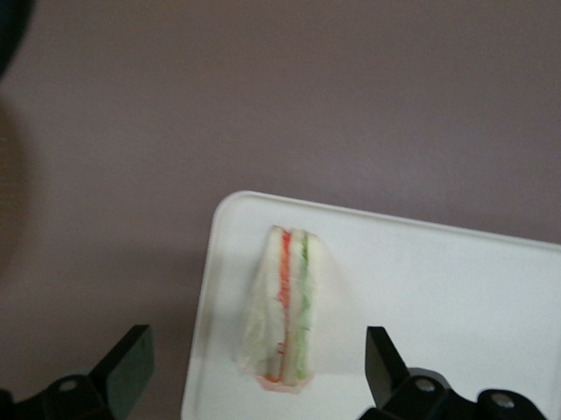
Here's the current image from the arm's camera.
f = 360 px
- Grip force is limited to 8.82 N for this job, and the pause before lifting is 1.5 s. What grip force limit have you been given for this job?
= 8.82 N
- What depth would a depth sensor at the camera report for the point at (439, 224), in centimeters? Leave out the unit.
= 34.9
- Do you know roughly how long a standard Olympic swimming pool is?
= 50 metres
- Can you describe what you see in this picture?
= A wrapped sandwich-like item with red and green layers rests on a white tray on a plain brownish-grey surface, with two dark gripper fingers at the bottom of the view.
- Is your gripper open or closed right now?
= Open
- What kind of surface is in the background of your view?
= A plain, brownish-grey surface
